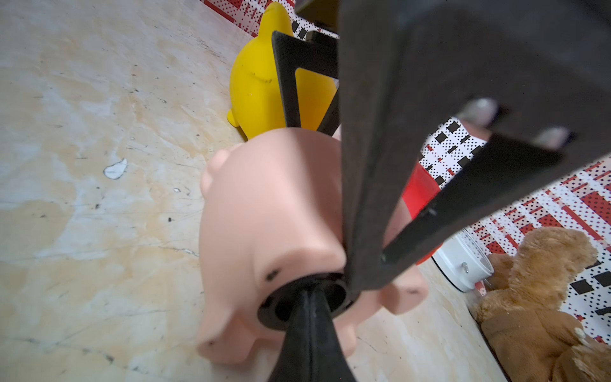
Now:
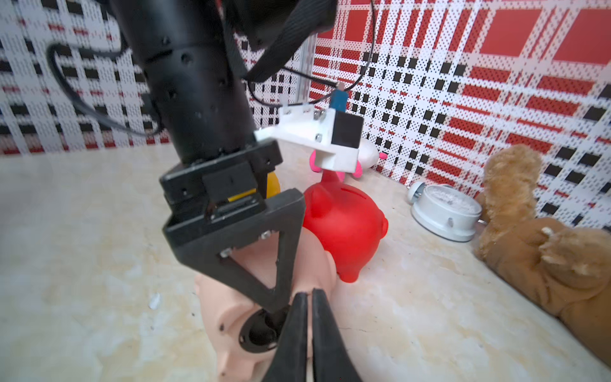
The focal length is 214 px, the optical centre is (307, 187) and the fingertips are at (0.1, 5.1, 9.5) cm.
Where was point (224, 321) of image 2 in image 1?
[284, 265]
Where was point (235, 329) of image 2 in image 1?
[277, 284]
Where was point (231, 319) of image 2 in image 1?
[297, 269]
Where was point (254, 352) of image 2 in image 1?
[265, 326]
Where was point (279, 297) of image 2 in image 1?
[382, 278]
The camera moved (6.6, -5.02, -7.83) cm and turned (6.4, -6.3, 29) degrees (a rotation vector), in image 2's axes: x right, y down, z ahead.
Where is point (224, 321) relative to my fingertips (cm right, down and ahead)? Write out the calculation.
In image 1: (284, 265)
Lens distortion: small
Without the rotation = (284, 265) rotated by (-6.4, 6.3, -29) degrees = (355, 288)
Shift in x = 355 - 224 = 131 px
Pixels from centre = 355 - 307 = 48 px
Depth = (focal length · move right - pixels from centre · move ahead) / shift = (214 · 6.6 - 48 · (-7.83)) / 131 = (1412.4 - (-375.84)) / 131 = 1788.24 / 131 = 13.7 cm
Right of the camera ≈ -5.3 cm
Down from the camera ≈ 8.0 cm
From the fingertips = (right, down, depth) - fingertips = (-5.3, 8.0, 13.7) - (0.1, 5.1, 9.5) = (-5.4, 2.9, 4.2) cm
Between the fingers? no
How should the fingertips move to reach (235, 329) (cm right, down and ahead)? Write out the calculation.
In image 1: (277, 284)
Lens distortion: small
Without the rotation = (277, 284) rotated by (-6.4, 6.3, -29) degrees = (359, 311)
Shift in x = 359 - 235 = 124 px
Pixels from centre = 359 - 307 = 52 px
Depth = (focal length · move right - pixels from centre · move ahead) / shift = (214 · 6.6 - 52 · (-7.83)) / 124 = (1412.4 - (-407.16)) / 124 = 1819.56 / 124 = 14.7 cm
Right of the camera ≈ -4.9 cm
Down from the camera ≈ 9.1 cm
From the fingertips = (right, down, depth) - fingertips = (-4.9, 9.1, 14.7) - (0.1, 5.1, 9.5) = (-5.0, 4.0, 5.2) cm
Between the fingers? no
